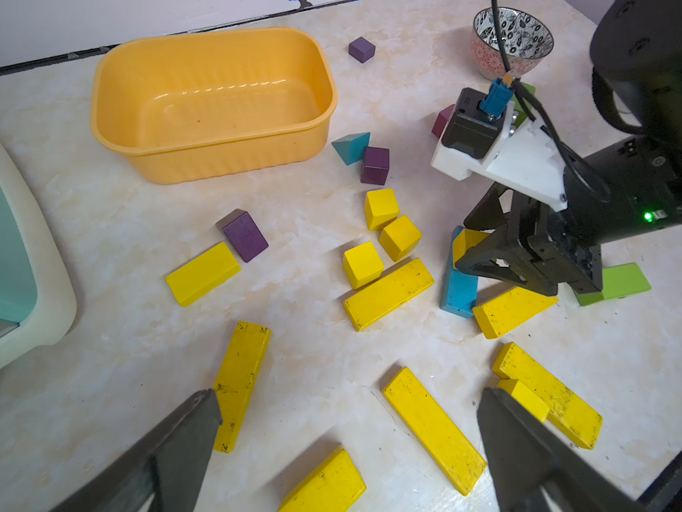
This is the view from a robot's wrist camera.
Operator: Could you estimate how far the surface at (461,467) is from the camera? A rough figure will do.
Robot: The surface at (461,467) sits about 23 centimetres away.
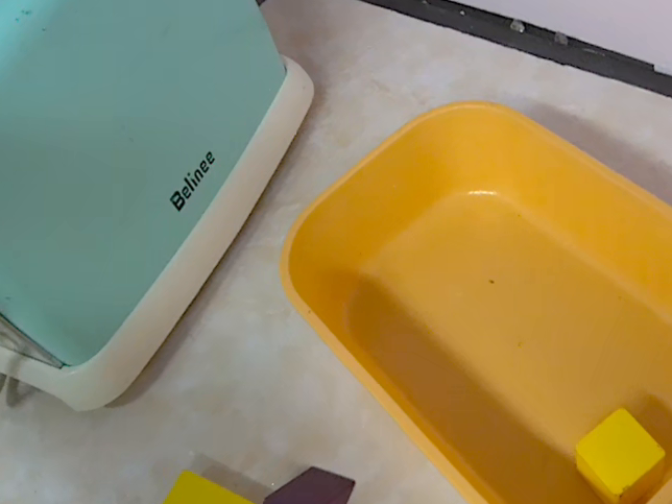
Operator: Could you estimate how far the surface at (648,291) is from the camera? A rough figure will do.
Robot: The surface at (648,291) sits about 36 centimetres away.
